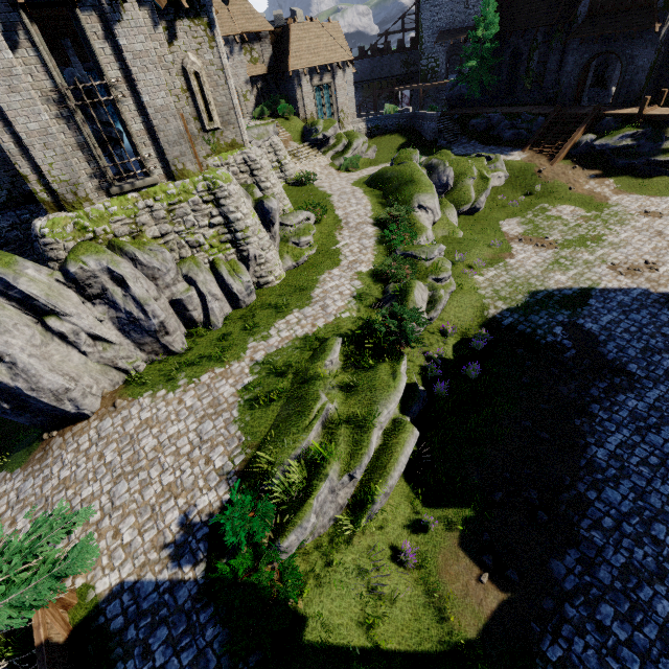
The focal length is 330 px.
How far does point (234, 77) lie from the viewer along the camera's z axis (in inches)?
1196

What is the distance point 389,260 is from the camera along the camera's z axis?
1589 cm

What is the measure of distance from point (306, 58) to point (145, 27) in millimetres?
25065

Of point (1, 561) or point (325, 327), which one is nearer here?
point (1, 561)

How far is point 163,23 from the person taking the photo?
13.3m

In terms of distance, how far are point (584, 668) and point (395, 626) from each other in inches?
154

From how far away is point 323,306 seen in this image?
14320mm

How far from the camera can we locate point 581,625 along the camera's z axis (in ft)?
24.7

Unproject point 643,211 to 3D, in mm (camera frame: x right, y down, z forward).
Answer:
(19681, -7826, 21312)

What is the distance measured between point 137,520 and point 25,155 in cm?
1174

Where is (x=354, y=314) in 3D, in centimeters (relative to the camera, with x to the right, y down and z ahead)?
(85, -85, 1394)

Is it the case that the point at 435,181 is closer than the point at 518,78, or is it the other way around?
the point at 435,181

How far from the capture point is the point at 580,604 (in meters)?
7.79

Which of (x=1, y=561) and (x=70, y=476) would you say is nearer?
(x=1, y=561)

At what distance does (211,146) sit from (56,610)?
1758 cm

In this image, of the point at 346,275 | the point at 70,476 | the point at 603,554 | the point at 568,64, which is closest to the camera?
the point at 603,554

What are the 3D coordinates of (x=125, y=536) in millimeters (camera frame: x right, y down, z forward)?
(-5499, 5334, 8820)

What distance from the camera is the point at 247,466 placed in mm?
9188

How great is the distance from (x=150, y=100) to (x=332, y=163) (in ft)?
64.9

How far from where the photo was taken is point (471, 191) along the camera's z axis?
23.9 metres

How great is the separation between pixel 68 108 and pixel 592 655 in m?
20.3

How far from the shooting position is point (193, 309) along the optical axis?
13695mm

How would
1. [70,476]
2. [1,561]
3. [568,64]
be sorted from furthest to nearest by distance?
[568,64] > [70,476] > [1,561]
